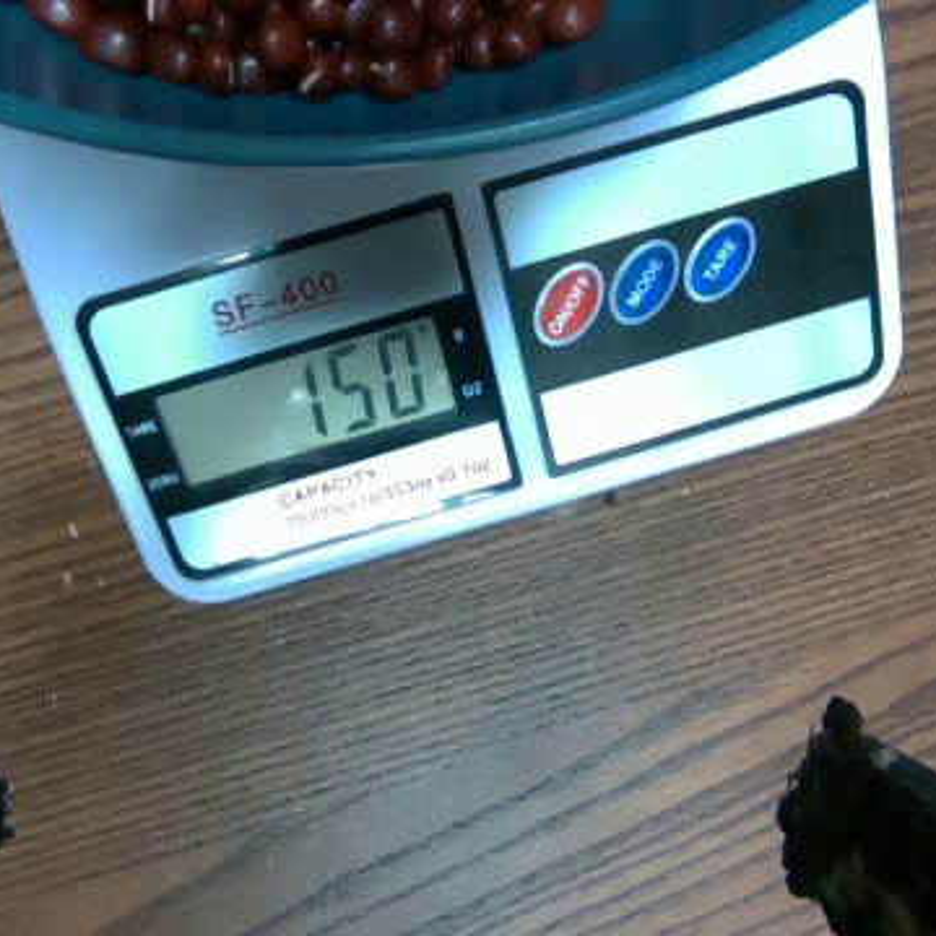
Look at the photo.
- end effector lateral offset to the display seen at (367, 386): left 0.008 metres
